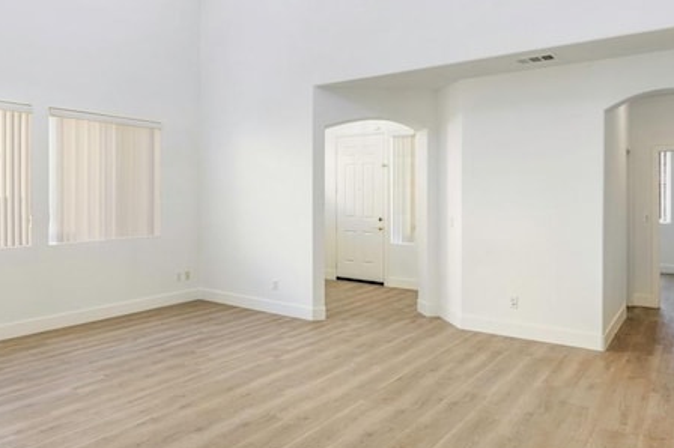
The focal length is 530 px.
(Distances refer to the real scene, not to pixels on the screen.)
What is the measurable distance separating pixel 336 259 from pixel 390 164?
1.92 metres

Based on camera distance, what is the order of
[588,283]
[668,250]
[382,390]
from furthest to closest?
[668,250] > [588,283] > [382,390]

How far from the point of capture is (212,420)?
3.46 m

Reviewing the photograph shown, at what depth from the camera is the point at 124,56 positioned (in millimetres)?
6020

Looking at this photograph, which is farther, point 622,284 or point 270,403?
point 622,284

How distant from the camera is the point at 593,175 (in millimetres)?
5207

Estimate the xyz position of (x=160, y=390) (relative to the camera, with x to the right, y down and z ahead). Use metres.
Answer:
(-1.33, 1.24, 3.95)

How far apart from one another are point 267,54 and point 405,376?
412 centimetres

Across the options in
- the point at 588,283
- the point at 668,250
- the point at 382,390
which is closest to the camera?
the point at 382,390

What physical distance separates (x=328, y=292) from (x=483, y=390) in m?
4.07

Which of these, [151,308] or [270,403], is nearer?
[270,403]

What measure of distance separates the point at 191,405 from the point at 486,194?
366 cm

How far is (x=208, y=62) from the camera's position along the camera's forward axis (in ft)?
22.9

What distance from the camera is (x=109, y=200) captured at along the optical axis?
19.8 feet

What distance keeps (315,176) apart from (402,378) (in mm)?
2632

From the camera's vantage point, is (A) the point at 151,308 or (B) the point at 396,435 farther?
(A) the point at 151,308

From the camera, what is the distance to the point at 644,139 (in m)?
7.50

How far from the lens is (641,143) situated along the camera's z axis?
24.7 ft

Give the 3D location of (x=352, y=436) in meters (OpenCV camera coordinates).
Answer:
(0.08, 1.28, 3.33)

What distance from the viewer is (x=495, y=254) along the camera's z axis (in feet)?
18.9

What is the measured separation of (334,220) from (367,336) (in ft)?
12.8

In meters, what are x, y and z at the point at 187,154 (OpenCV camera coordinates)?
(-2.04, -0.95, 7.00)

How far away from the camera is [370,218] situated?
888 cm
